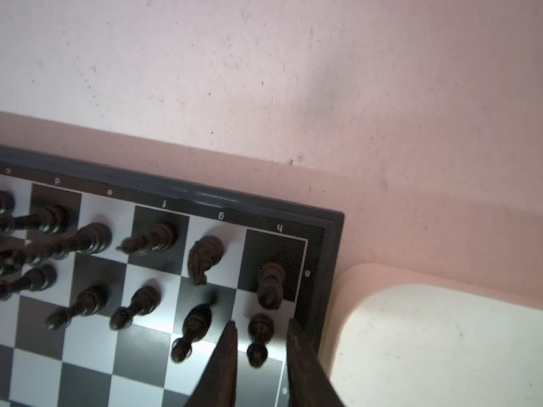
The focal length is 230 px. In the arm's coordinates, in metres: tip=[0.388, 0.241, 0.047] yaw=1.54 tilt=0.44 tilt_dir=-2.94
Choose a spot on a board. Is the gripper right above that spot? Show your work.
Board: pixel (16, 363)
Spot straight below the gripper: (258, 322)
Error right in the picture ≈ -0.128 m
Error up in the picture ≈ -0.031 m
Picture right, in the arm's axes = (cos(yaw), sin(yaw)) = (cos(1.54), sin(1.54)) = (0.031, 1.000)
Picture up, in the arm's axes = (-sin(yaw), cos(yaw)) = (-1.000, 0.031)
Move = error right × picture right + error up × picture up = -0.128 × (0.031, 1.000) + (-0.031) × (-1.000, 0.031) = (0.027, -0.129) m
Goal = tip + move = (0.388, 0.241) + (0.027, -0.129) = (0.415, 0.112) m
Distance to move = √(0.027² + (-0.129)²) = 0.132 m
Lined up (within 0.02 m)? 0.132 ≥ 0.02, so no
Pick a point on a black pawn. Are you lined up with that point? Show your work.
Black pawn: pixel (93, 297)
Spot straight below the gripper: (258, 322)
Error right in the picture ≈ -0.079 m
Error up in the picture ≈ 0.008 m
Picture right, in the arm's axes = (cos(yaw), sin(yaw)) = (cos(1.54), sin(1.54)) = (0.031, 1.000)
Picture up, in the arm's axes = (-sin(yaw), cos(yaw)) = (-1.000, 0.031)
Move = error right × picture right + error up × picture up = -0.079 × (0.031, 1.000) + 0.008 × (-1.000, 0.031) = (-0.010, -0.079) m
Goal = tip + move = (0.388, 0.241) + (-0.010, -0.079) = (0.378, 0.162) m
Distance to move = √((-0.010)² + (-0.079)²) = 0.080 m
Lined up (within 0.02 m)? 0.080 ≥ 0.02, so no
